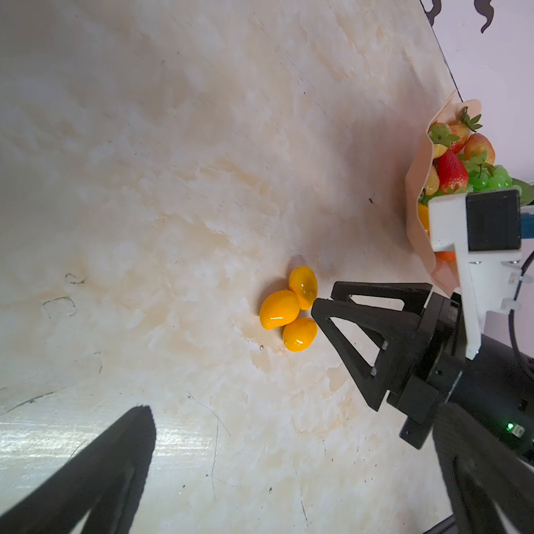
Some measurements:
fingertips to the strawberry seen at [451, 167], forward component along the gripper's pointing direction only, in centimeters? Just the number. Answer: 31.6
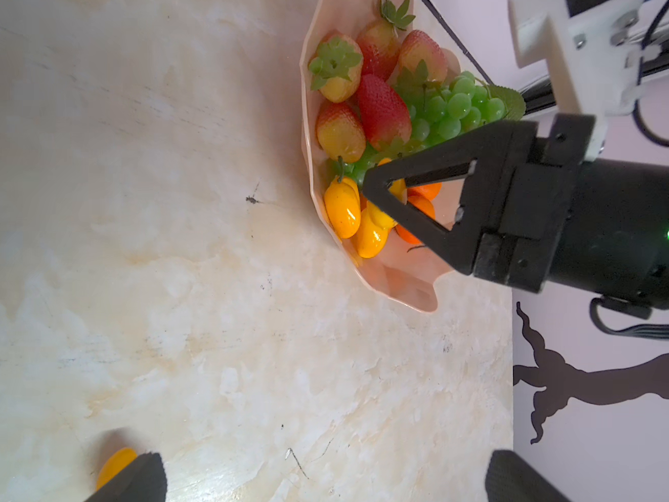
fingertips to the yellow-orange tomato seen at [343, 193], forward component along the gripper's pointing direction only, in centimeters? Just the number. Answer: 18.5
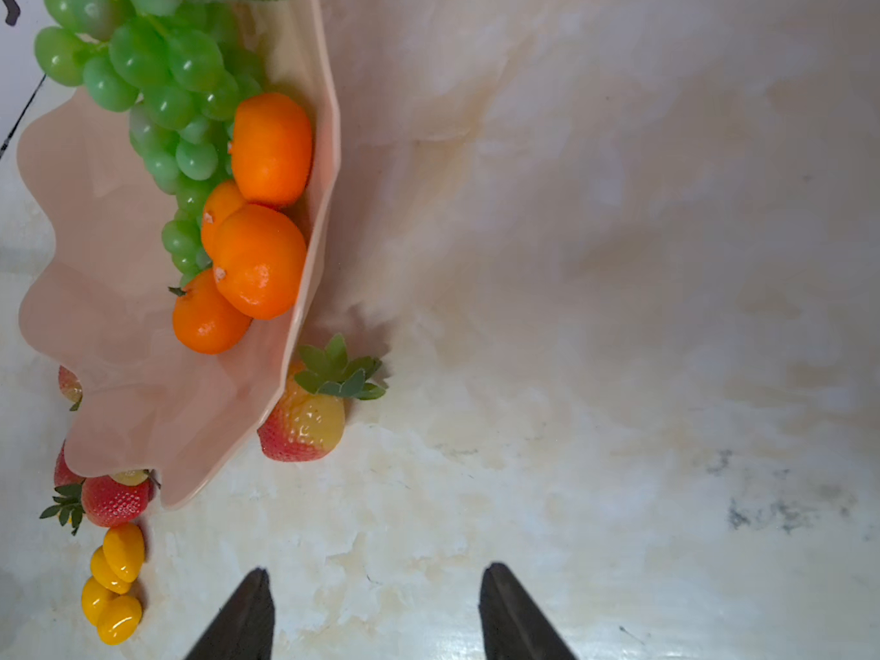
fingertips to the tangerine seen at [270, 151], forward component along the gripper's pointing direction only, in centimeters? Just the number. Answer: 12.8
